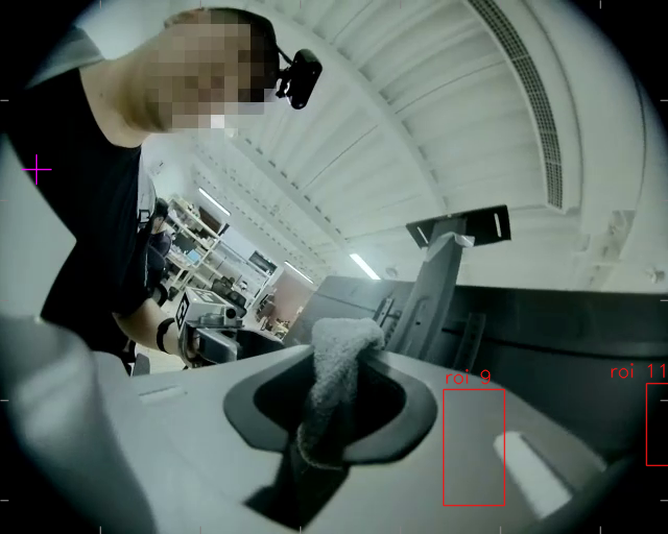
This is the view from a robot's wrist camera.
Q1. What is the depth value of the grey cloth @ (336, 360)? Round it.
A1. about 8 cm

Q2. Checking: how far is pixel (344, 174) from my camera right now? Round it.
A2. about 164 cm

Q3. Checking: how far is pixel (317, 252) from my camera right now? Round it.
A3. about 403 cm

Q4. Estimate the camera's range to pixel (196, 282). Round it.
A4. about 395 cm

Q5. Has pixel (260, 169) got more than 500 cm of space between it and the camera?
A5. no

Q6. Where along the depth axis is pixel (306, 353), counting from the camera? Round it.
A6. about 9 cm

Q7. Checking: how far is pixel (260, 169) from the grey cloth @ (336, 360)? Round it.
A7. about 266 cm

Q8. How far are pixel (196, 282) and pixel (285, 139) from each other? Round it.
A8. about 482 cm

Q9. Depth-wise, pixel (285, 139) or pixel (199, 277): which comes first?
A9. pixel (285, 139)

